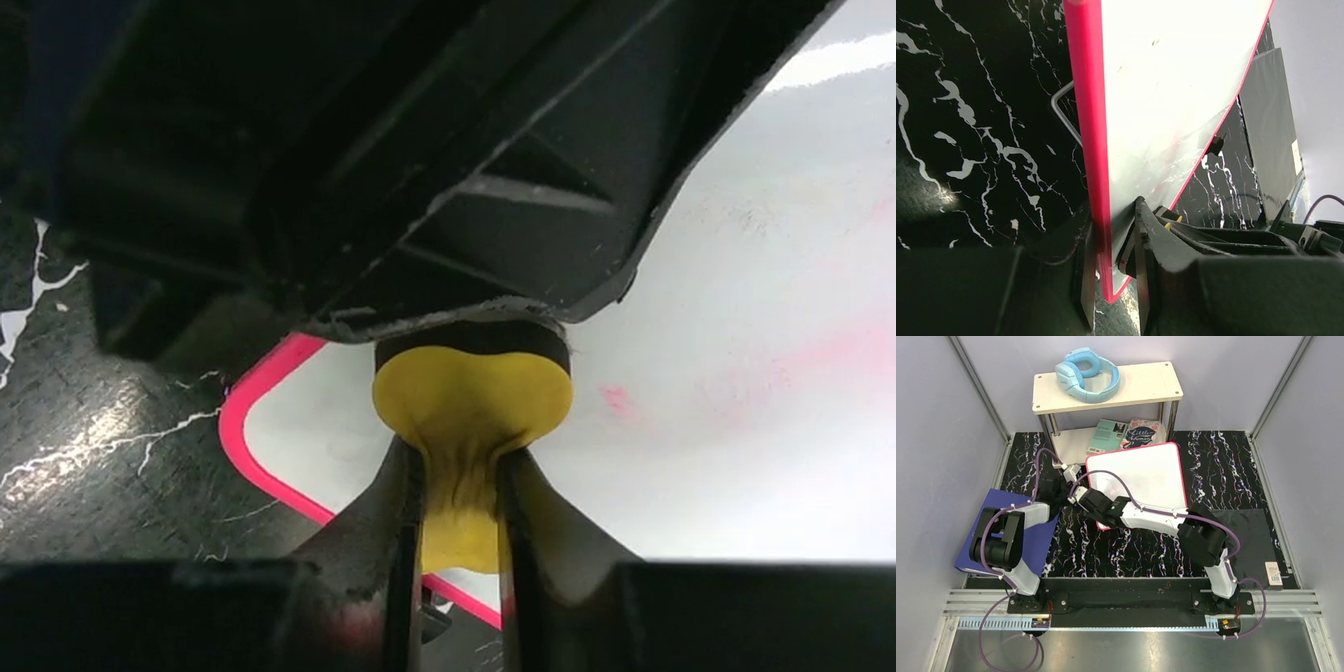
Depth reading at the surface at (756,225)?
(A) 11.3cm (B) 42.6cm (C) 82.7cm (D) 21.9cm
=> (A) 11.3cm
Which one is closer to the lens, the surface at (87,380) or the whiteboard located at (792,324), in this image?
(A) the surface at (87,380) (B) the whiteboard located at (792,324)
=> (B) the whiteboard located at (792,324)
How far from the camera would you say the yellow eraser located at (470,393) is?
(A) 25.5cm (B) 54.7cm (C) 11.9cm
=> (C) 11.9cm
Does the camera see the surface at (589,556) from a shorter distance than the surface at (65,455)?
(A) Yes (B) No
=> (A) Yes
